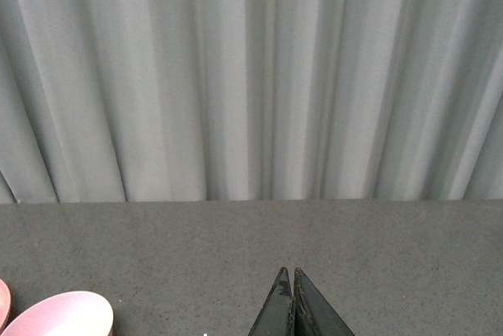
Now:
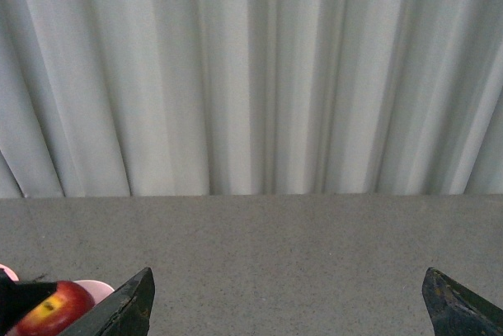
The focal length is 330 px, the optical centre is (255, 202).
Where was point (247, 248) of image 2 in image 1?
[245, 256]
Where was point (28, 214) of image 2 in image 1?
[21, 220]
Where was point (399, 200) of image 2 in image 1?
[398, 205]
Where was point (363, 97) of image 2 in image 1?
[362, 101]
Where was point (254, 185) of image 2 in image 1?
[251, 190]
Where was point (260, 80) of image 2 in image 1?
[257, 84]
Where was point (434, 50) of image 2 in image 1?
[433, 55]
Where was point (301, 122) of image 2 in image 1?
[299, 127]
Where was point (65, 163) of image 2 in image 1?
[59, 168]
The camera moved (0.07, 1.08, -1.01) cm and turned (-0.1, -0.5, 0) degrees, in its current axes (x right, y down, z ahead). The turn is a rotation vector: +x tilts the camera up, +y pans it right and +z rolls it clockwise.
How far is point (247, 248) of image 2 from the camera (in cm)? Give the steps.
Match in image 1: (245, 256)
Lens distortion: small
With the camera's turn undone = (245, 256) rotated by (0.1, 0.5, 0) degrees = (248, 255)
Shift in y = 255 - 248 = 7 px, too small to triangulate
Depth by eye: about 56.5 cm
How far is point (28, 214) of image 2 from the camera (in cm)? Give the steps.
Match in image 1: (21, 220)
Lens distortion: small
With the camera's turn undone = (21, 220) rotated by (0.1, 0.5, 0) degrees = (25, 219)
Shift in y = 219 - 214 = 5 px, too small to triangulate
Depth by eye: about 65.6 cm
